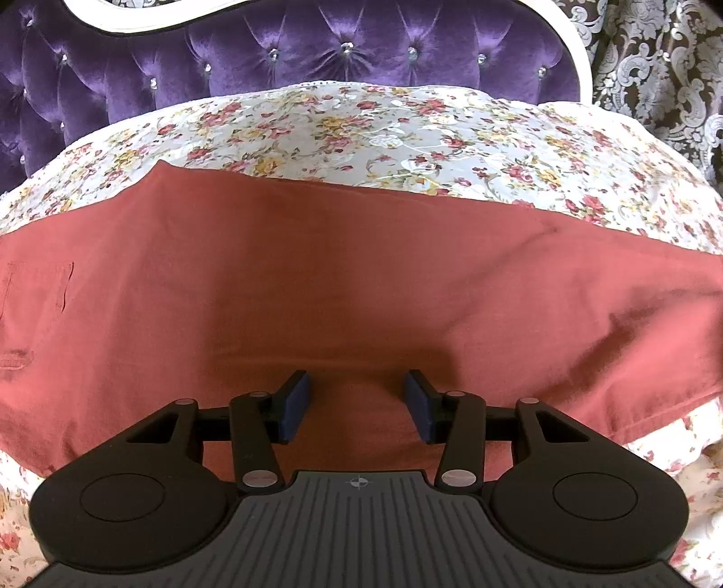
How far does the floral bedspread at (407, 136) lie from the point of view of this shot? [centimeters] The floral bedspread at (407, 136) sits about 29.8 centimeters away.
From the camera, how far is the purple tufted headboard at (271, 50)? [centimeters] Looks like 35.1 centimeters.
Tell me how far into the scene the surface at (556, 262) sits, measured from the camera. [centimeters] The camera is 20.0 centimeters from the surface at (556, 262).
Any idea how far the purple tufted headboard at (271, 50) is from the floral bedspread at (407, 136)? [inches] Somewhere around 9.8 inches.
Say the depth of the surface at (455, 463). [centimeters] Roughly 6.6 centimeters.
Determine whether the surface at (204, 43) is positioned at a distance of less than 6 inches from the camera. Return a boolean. False
